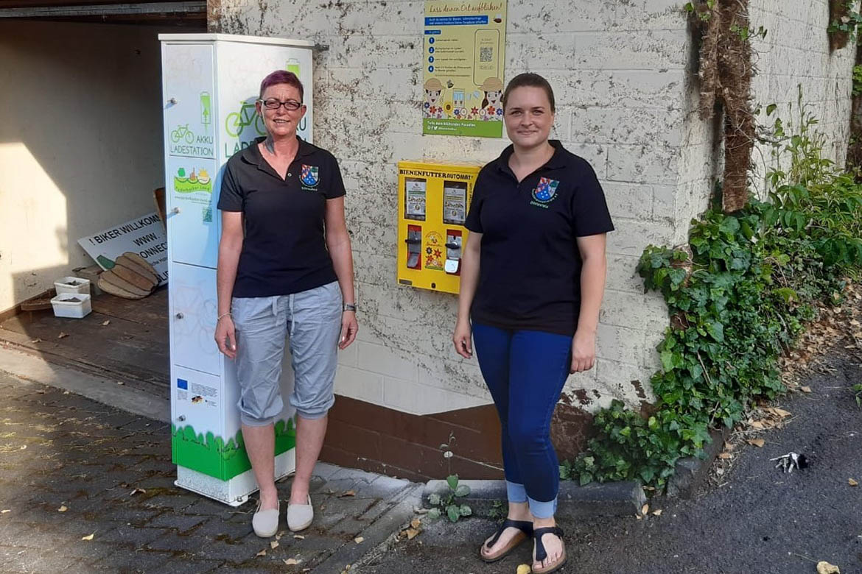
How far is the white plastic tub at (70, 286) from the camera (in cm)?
791.8
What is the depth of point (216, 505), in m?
4.262
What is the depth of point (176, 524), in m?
4.129
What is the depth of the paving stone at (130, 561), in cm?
375.4
